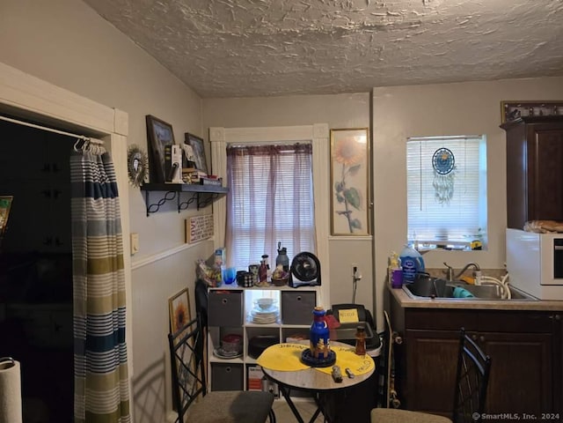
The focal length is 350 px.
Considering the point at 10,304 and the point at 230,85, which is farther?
the point at 230,85

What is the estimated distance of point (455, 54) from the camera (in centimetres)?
221

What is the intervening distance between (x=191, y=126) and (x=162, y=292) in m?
1.34

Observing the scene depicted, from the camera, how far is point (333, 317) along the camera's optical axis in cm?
260

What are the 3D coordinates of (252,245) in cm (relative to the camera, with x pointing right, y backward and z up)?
(-26, -317, -30)

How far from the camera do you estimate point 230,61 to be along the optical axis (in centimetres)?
226

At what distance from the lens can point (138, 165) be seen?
198 cm

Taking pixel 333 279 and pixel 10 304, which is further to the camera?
pixel 333 279

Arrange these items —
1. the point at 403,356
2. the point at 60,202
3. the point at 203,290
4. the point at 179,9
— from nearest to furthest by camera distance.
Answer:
the point at 179,9
the point at 60,202
the point at 403,356
the point at 203,290

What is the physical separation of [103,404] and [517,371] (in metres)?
2.41

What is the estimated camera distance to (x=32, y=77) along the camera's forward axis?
1.24 m

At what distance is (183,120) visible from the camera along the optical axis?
2.69 m

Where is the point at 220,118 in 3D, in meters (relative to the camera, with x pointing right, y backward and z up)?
(-0.54, -3.13, 0.82)

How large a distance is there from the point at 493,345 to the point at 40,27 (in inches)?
114

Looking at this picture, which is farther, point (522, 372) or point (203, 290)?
point (203, 290)

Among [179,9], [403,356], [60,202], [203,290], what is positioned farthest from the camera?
[203,290]

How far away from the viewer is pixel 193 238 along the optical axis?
278 centimetres

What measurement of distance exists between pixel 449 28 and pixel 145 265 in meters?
2.11

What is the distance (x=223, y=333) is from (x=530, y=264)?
2.37m

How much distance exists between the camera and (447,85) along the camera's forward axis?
279cm

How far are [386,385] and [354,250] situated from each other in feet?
3.41

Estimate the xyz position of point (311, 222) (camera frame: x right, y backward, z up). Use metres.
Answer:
(0.27, -3.08, -0.10)

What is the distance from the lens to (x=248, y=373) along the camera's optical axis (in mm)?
2789
